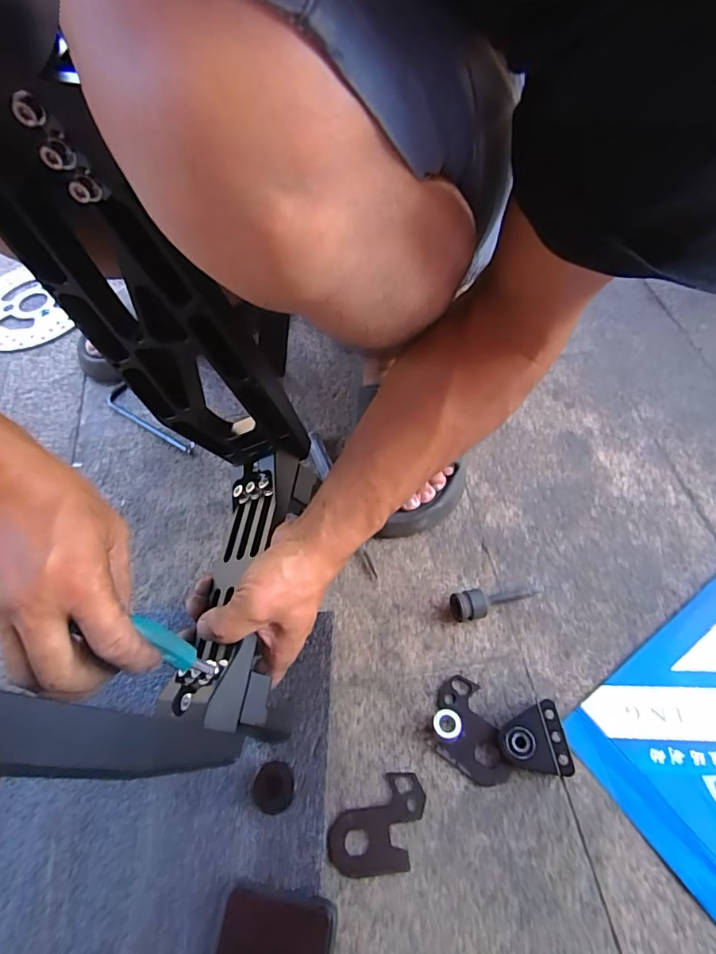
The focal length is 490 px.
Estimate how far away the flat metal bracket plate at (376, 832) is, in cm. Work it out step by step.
Edge pixels: (387, 772), (387, 875)
Physical size ≈ 7.3 cm
Apparent size = 875 - 772 = 103 px
Depth = focal length · physical size / apparent size = 490 · 7.3 / 103 = 34.7 cm
